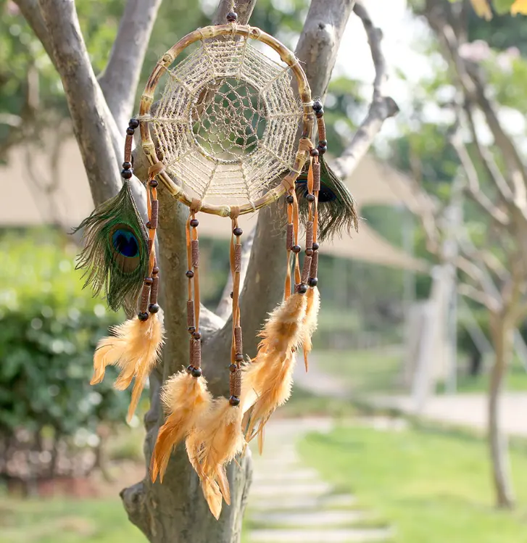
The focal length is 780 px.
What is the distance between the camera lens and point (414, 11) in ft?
17.4

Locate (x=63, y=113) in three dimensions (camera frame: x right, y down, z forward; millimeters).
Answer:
(-1789, -1413, 6977)

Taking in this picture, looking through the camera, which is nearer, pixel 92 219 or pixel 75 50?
pixel 92 219

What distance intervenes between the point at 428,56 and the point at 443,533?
13.0 feet

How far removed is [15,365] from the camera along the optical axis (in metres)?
4.62

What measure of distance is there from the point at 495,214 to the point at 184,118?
4023 millimetres

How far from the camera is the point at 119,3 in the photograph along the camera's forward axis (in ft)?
19.4

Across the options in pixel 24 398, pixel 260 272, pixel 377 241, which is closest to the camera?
pixel 260 272

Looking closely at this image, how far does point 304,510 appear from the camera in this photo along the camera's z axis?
468cm

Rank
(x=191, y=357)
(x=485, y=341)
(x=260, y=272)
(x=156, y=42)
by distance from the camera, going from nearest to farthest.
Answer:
(x=191, y=357)
(x=260, y=272)
(x=156, y=42)
(x=485, y=341)

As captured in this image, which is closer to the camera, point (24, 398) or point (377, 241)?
point (24, 398)

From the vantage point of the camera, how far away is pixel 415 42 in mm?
6750

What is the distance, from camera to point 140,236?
146cm

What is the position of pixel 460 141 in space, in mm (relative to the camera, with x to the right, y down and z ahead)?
(1457, -964, 5766)

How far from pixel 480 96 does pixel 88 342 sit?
2.80 m

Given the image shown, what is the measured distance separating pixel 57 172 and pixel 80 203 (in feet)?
10.2

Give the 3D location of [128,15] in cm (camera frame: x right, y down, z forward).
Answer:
(-38, -73, 223)

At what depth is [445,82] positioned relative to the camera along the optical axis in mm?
6340

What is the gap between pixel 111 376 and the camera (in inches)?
190

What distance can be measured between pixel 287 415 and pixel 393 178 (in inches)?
108

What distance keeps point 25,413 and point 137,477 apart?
1.08 metres

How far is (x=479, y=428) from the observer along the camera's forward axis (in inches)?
320

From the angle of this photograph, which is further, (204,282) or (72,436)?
(204,282)
